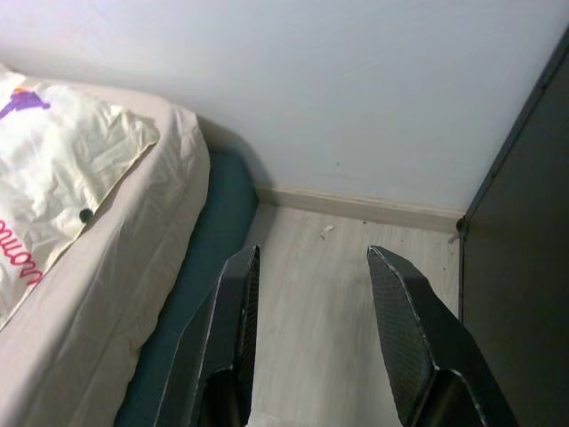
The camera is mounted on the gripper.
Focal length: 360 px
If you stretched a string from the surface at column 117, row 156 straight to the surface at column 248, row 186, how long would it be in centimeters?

35.3 centimeters.

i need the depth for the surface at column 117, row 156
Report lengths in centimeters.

55.3 centimeters.

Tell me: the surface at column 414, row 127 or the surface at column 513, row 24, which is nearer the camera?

The surface at column 513, row 24.

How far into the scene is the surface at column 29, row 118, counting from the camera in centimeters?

52.1 centimeters.

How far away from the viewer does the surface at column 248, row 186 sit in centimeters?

86.3 centimeters.

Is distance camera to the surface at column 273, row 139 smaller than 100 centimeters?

Yep.

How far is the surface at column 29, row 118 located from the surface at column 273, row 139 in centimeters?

40.5 centimeters.

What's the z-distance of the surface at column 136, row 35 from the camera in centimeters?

59.4 centimeters.

